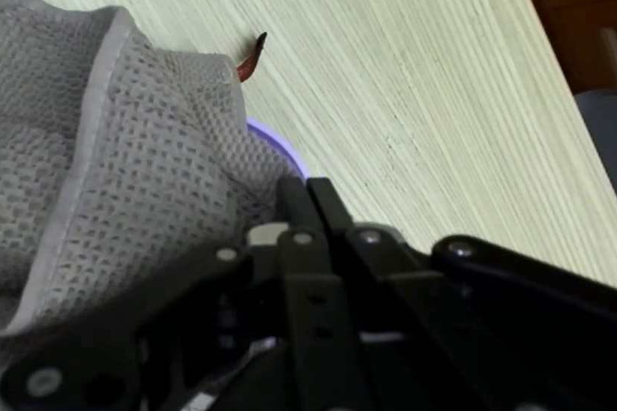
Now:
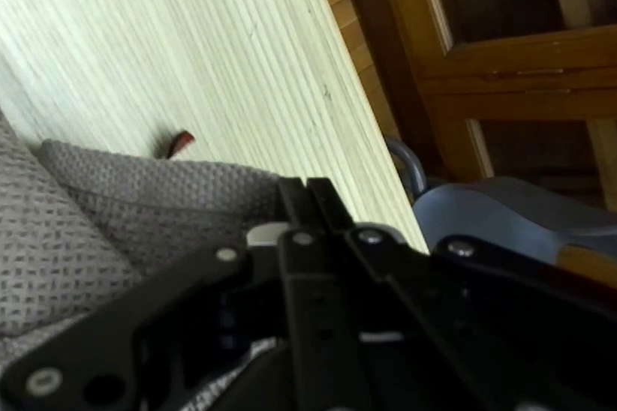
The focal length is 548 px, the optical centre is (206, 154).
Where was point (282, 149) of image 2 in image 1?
[448, 37]
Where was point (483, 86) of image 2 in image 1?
out of view
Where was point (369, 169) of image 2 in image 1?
[529, 54]
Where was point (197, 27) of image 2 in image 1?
out of view
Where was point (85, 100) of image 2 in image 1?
[287, 2]
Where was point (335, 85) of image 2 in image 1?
out of view
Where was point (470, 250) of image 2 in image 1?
on the gripper
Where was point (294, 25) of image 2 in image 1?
out of view
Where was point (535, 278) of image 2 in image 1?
on the gripper
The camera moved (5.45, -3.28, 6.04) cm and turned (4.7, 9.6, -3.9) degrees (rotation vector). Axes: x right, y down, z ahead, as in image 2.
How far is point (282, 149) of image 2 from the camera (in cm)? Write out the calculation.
Match in image 1: (448, 37)
Lens distortion: small
With the camera's turn undone = (448, 37) rotated by (-4.7, -9.6, 3.9) degrees = (348, 101)
Disparity in x = 348 - 282 = 66 px
Pixels from centre = 348 - 206 = 142 px
Depth = (focal length · move right - pixels from centre · move ahead) / disparity = (548 · 5.45 - 142 · 6.04) / 66 = (2986.6 - 857.68) / 66 = 2128.92 / 66 = 32.3 cm
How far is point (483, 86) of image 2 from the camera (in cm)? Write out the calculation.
Match in image 1: out of view, so can't triangulate
Estimated depth ≈ 113.9 cm
